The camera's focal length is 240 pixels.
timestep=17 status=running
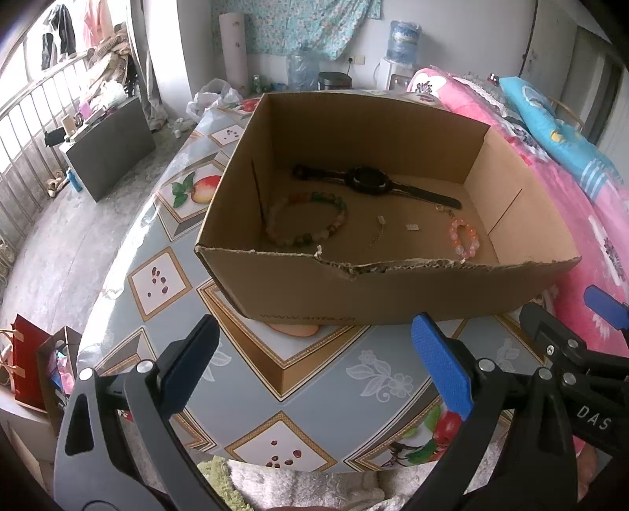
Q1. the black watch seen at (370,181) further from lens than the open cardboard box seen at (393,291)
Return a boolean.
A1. True

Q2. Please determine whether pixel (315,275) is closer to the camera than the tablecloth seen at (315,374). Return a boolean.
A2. True

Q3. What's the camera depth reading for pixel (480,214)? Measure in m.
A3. 0.287 m.

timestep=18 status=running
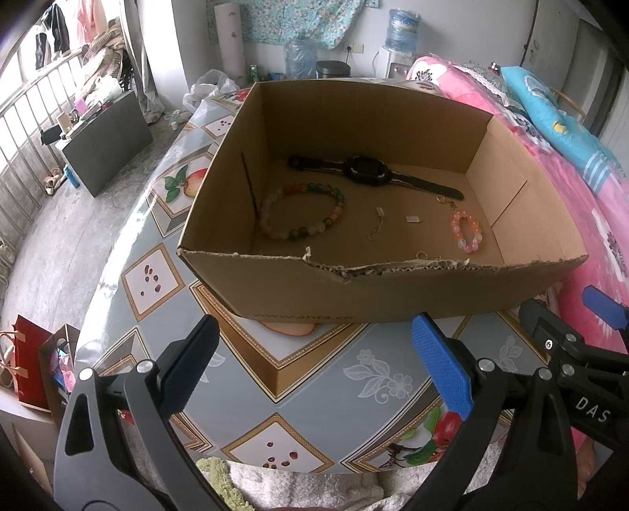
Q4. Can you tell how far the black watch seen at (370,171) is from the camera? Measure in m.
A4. 0.281 m.

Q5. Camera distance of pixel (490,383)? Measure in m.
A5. 0.053 m.

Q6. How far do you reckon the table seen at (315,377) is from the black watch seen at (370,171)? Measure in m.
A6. 0.235 m.

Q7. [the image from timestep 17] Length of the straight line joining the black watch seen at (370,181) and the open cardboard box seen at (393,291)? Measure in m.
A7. 0.195 m.

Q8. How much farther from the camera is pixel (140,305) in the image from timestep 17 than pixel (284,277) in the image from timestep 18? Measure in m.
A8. 0.093 m.

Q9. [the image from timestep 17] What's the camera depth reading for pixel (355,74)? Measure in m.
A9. 1.725 m.

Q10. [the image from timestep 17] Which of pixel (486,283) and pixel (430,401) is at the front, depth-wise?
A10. Pixel (486,283).

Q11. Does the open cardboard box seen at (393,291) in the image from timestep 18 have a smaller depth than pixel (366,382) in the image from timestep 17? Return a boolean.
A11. True

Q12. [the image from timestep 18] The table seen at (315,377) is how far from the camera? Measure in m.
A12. 0.175 m.

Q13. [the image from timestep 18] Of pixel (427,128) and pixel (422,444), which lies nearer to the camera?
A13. Pixel (422,444).

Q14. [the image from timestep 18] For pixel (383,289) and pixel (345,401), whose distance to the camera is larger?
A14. Pixel (345,401).

